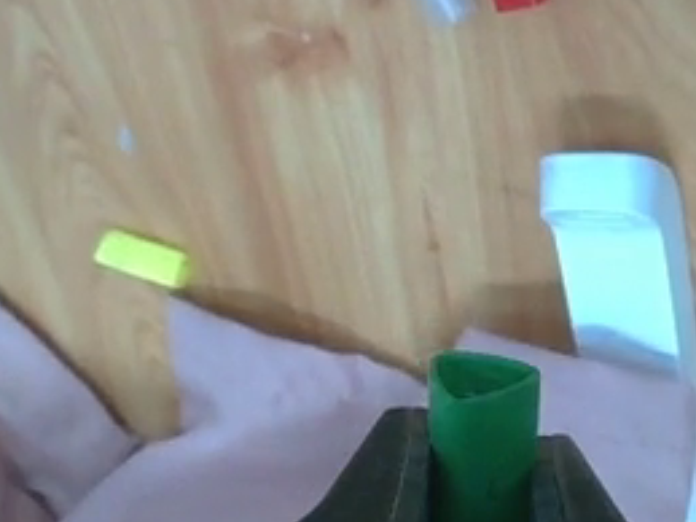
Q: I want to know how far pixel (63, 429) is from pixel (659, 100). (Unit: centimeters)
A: 27.6 cm
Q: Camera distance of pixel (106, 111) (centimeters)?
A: 37.6 cm
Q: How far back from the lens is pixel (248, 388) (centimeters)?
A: 38.1 cm
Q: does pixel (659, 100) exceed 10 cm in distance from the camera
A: Yes
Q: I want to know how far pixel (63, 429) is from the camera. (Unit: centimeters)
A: 45.8 cm
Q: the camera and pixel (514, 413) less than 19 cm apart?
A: Yes
